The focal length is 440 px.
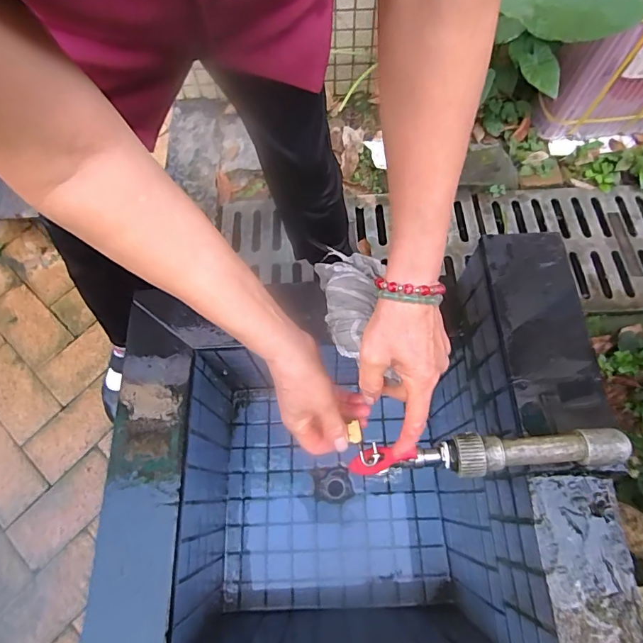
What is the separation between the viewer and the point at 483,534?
63.3 cm

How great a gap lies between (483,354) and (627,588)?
0.282 m

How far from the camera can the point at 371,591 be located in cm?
82.2

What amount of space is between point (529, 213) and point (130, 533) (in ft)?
3.697

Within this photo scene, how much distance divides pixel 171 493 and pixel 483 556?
0.457m

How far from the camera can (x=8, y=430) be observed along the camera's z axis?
952mm

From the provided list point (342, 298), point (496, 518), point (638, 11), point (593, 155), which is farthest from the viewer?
point (593, 155)

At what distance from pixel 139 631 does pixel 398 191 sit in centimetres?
60.4

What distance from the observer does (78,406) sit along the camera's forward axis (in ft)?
3.158

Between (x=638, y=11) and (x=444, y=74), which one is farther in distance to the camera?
(x=638, y=11)

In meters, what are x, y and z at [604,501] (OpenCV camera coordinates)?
(0.301, 0.191, 0.467)

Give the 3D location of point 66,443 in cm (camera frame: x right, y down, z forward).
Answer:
(-54.7, 26.1, 94.2)

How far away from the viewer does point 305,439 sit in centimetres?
43.6

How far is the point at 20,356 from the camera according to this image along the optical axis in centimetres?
101.1

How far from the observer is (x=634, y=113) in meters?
1.132

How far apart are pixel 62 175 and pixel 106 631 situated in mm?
559

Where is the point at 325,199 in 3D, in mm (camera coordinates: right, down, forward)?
(6, -206, 738)

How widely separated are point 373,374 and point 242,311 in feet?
0.392

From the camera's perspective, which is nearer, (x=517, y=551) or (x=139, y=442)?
(x=517, y=551)

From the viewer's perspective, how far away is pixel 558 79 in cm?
102.9

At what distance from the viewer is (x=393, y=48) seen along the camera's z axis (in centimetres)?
28.8

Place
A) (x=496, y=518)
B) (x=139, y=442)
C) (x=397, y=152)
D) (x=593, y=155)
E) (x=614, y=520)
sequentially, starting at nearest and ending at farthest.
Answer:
(x=397, y=152) → (x=614, y=520) → (x=496, y=518) → (x=139, y=442) → (x=593, y=155)

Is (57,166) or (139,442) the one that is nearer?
(57,166)
